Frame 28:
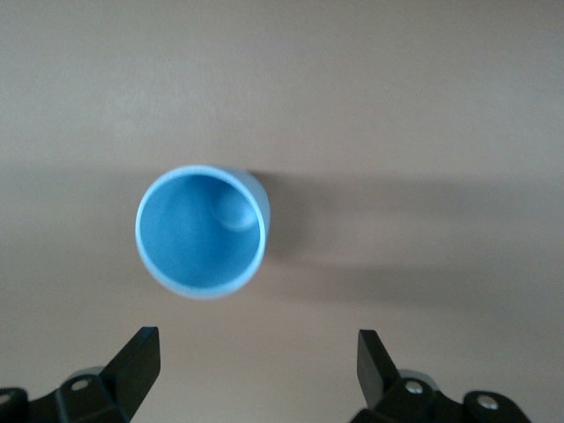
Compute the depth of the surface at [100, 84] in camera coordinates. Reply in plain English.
Maybe 0.290 m.

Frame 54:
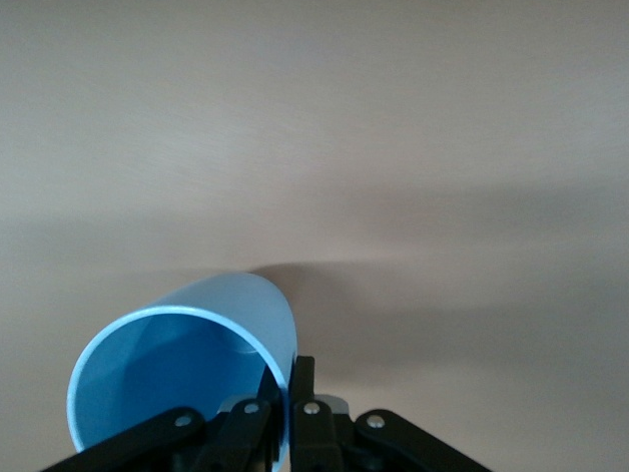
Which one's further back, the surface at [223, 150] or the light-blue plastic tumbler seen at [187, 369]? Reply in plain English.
Farther: the surface at [223, 150]

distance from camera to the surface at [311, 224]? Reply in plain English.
Its depth is about 0.233 m.

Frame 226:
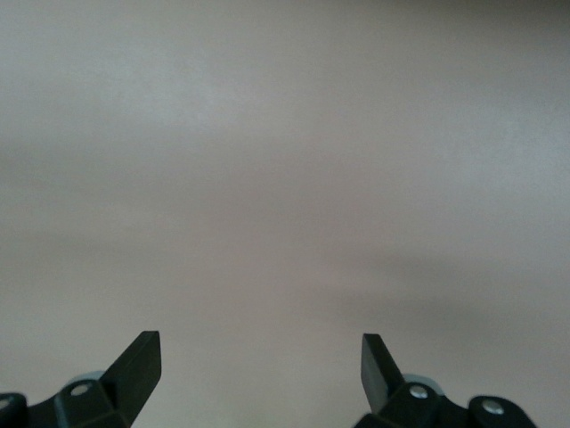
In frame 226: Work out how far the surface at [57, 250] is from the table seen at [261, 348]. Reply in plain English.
Close to 0.396 m.

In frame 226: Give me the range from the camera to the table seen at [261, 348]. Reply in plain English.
Estimated at 0.610 m.

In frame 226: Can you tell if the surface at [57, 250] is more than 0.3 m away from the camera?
yes

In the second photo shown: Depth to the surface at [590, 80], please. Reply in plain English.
I'd estimate 0.203 m.

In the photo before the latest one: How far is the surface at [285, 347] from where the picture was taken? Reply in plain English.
It's about 0.151 m away.

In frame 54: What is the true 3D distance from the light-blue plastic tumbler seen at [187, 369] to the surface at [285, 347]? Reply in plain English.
0.077 m or so.

